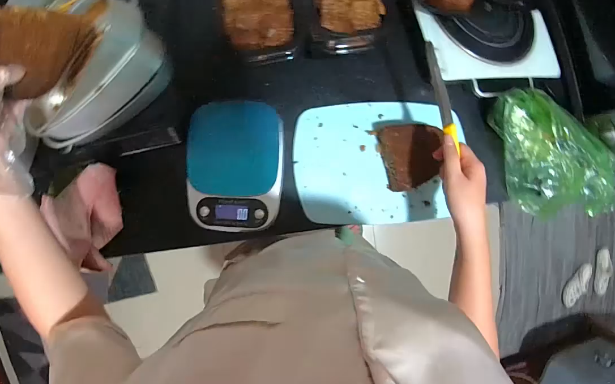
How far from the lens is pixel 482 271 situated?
388 mm

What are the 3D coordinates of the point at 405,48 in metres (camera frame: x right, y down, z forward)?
(0.172, -0.247, 0.547)

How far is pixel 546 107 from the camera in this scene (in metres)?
0.46

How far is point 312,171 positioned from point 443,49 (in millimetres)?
296

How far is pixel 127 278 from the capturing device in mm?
1345

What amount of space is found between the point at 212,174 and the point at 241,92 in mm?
145

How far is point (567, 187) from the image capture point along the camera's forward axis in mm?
466

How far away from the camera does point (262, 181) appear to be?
0.54m

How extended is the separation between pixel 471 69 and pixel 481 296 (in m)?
0.35

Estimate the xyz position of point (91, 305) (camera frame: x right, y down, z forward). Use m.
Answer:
(-0.935, 0.482, 1.248)

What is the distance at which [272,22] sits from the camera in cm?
46.1

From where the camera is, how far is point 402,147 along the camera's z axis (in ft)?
1.64

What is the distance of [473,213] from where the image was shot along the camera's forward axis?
1.296ft

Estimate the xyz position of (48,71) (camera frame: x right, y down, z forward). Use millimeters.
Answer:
(-259, -134, 270)

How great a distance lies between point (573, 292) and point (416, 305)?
1.75m

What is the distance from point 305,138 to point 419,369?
40.6 centimetres

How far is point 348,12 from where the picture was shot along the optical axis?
0.47m

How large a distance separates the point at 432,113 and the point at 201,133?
37.8 centimetres
